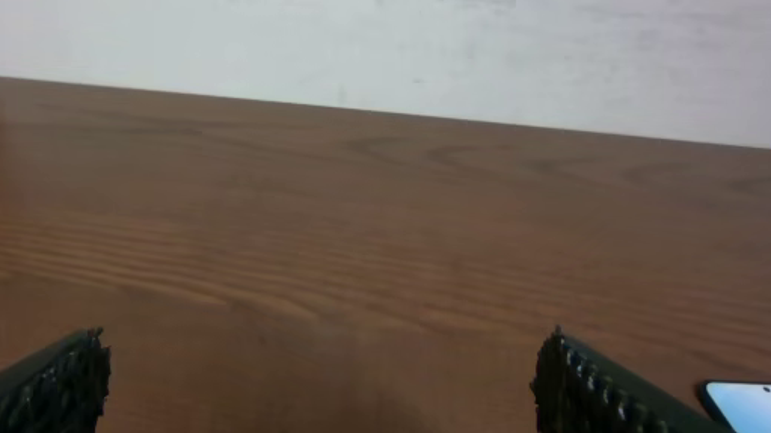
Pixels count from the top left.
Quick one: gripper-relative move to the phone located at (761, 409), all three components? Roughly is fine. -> 239 millimetres right, 156 millimetres down, 116 millimetres forward
